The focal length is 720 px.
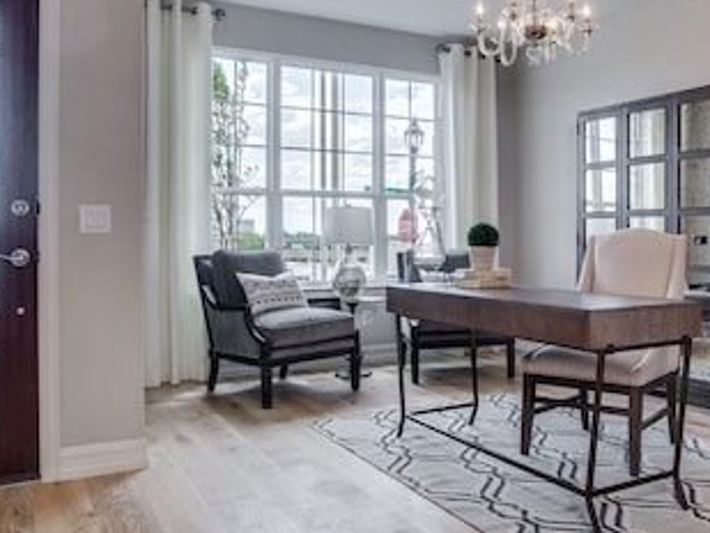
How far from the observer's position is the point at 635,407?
2649mm

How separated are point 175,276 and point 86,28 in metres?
2.26

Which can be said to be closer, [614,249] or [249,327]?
[614,249]

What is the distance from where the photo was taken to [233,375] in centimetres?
534

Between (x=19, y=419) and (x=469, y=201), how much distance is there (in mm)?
3857

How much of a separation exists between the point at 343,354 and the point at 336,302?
2.32ft

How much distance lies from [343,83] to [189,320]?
7.20ft

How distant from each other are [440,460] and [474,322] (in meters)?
0.69

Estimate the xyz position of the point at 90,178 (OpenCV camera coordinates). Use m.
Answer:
(-1.08, -0.38, 3.26)

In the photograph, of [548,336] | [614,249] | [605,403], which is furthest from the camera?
[605,403]

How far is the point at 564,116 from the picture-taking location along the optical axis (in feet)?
19.0

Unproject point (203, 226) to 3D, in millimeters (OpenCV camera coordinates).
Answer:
(-1014, -288, 5288)

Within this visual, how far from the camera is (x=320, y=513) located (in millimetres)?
2694

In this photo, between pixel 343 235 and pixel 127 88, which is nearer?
pixel 127 88

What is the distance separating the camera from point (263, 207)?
566cm

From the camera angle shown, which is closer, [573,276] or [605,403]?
[605,403]

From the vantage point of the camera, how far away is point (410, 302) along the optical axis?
3.43m

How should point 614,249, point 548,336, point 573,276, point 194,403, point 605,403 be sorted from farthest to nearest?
1. point 573,276
2. point 194,403
3. point 605,403
4. point 614,249
5. point 548,336

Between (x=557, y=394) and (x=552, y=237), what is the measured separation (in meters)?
1.97

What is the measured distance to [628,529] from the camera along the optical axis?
2351 mm

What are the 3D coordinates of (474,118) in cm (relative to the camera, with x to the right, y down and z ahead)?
(104, -127, 605)

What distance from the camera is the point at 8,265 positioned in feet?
10.4

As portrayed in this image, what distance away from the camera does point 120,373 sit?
3.34m
